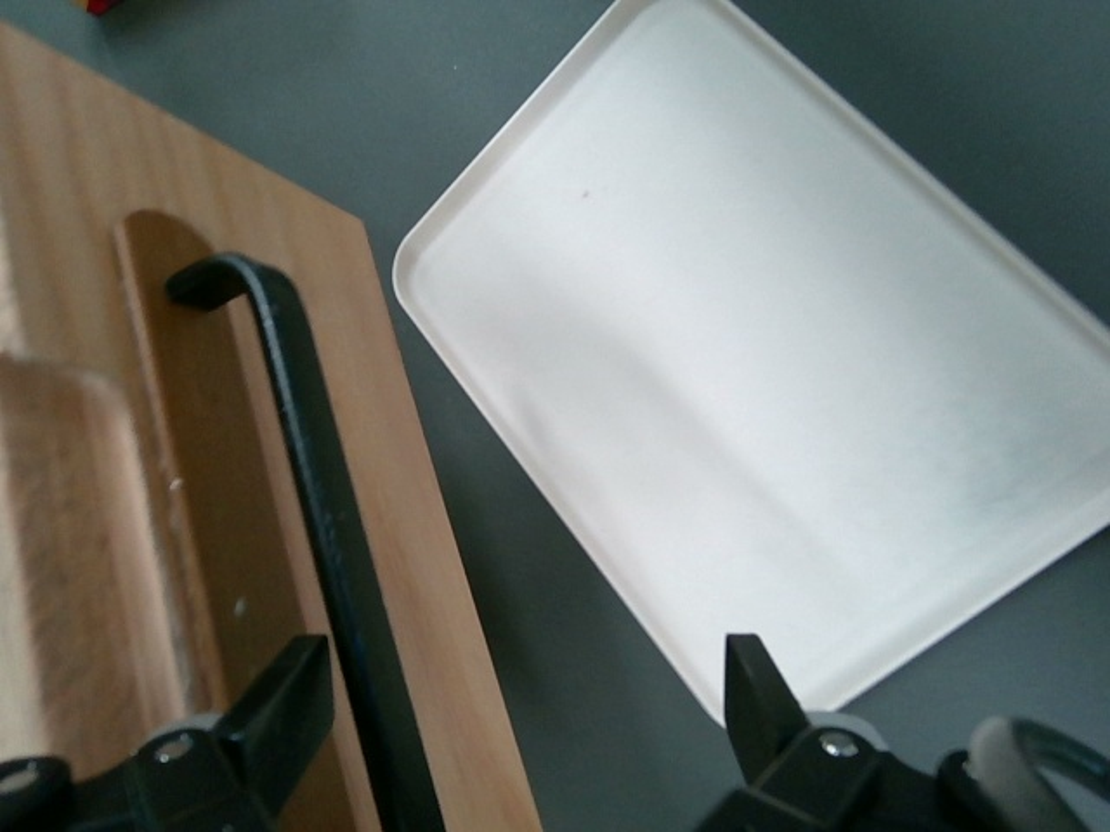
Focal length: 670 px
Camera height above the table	0.385 metres
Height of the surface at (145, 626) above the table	0.281 metres
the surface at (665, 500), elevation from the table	0.000 metres
